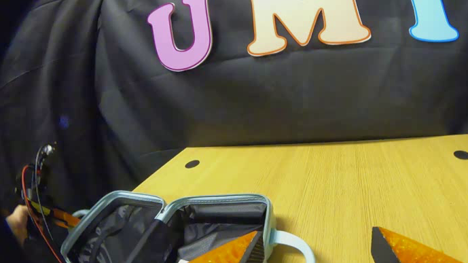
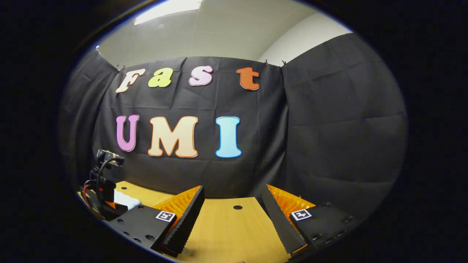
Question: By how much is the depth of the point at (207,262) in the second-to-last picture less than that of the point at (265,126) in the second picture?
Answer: 72.2 centimetres

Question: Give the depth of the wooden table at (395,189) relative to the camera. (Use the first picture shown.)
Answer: 35.2 centimetres

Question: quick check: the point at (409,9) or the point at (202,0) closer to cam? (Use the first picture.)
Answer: the point at (409,9)

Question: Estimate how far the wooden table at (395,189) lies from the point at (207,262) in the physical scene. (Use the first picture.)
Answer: 44.2 centimetres

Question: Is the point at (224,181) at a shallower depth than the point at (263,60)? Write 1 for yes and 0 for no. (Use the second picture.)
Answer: 1

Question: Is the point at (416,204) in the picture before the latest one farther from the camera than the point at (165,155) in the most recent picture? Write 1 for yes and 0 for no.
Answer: 0

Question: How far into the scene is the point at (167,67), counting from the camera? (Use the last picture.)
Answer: 78.9 centimetres

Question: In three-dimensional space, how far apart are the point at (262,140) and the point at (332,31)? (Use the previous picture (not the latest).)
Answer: 45.5 centimetres

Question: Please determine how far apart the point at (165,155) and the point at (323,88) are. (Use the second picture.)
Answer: 120.1 centimetres

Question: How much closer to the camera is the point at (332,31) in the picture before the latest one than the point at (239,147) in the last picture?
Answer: 26.0 centimetres

